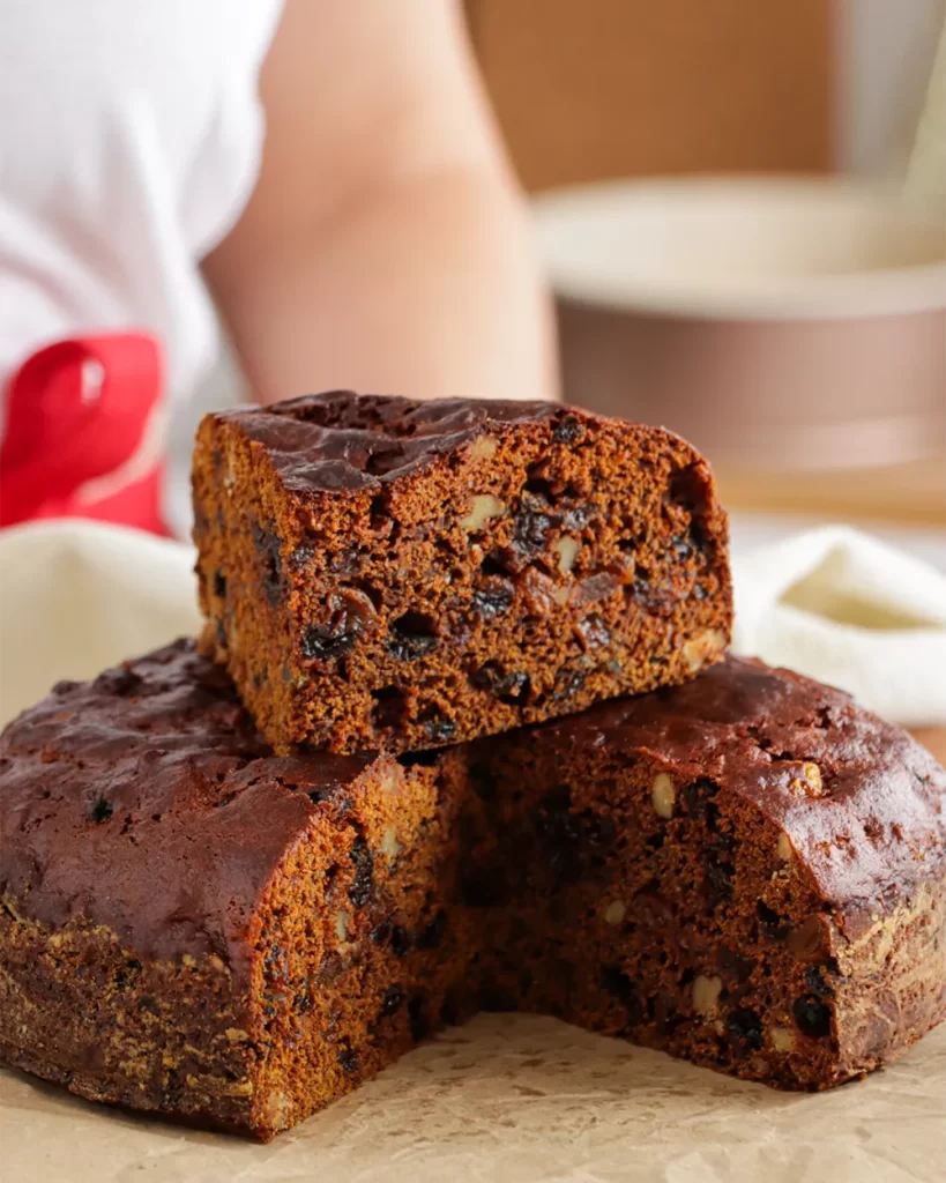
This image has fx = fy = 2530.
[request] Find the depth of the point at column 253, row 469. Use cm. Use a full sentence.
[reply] Seen from the camera, the point at column 253, row 469 lies at a depth of 52.3 centimeters.
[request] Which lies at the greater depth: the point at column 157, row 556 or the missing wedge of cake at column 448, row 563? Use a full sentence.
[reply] Measured from the camera, the farther of the point at column 157, row 556 and the missing wedge of cake at column 448, row 563 is the point at column 157, row 556.
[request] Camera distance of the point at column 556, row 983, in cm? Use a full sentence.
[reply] In this image, the depth of the point at column 556, row 983 is roughly 55.8 centimeters.
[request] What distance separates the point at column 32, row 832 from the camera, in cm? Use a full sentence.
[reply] The point at column 32, row 832 lies at roughly 51.0 centimeters from the camera.
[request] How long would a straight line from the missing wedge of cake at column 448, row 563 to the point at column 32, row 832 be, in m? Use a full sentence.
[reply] The Euclidean distance from the missing wedge of cake at column 448, row 563 to the point at column 32, row 832 measures 0.100 meters.
